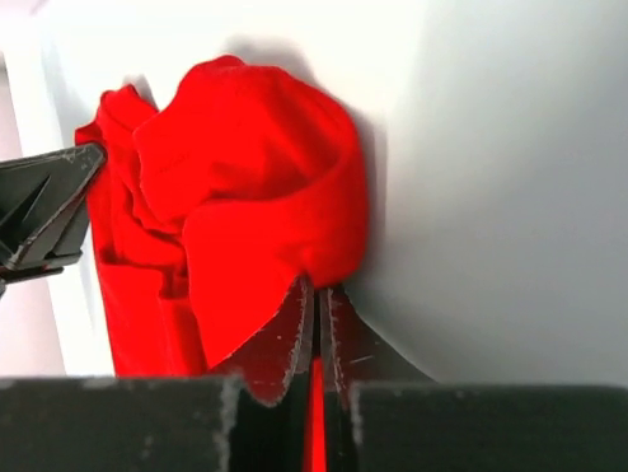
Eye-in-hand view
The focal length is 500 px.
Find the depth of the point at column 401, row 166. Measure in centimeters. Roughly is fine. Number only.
13
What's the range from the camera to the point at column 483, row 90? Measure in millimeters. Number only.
109
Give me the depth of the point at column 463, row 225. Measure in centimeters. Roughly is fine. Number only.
12
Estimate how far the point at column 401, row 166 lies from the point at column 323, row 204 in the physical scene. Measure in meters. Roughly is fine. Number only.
0.03
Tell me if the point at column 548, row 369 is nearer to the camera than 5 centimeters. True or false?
false
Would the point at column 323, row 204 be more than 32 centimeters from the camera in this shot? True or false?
false
